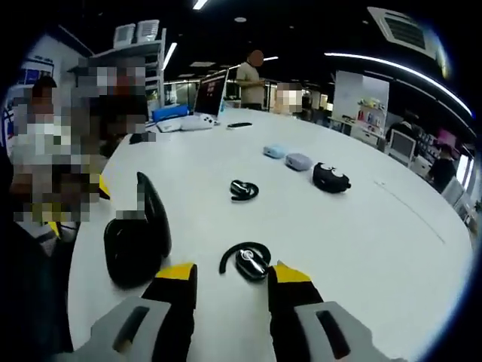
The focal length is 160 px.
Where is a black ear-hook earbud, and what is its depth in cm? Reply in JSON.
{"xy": [243, 191], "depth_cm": 21.6}
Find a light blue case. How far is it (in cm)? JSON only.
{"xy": [273, 151], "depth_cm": 33.9}
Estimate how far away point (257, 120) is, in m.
0.816
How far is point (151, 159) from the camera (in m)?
0.336
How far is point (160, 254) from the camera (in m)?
0.122
